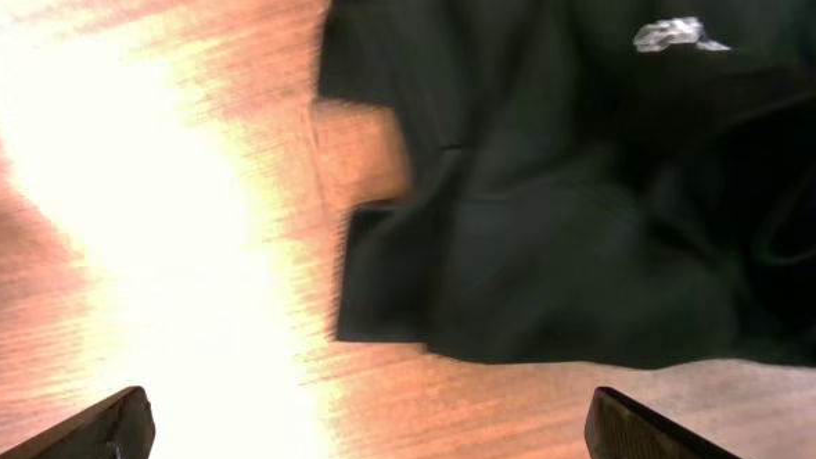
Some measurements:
Prompt: Work out how the tool tip must move in its own frame to touch the cloth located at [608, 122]. Reply in plain English.
Response: Shift 99 millimetres to the right, 38 millimetres up and 121 millimetres forward.

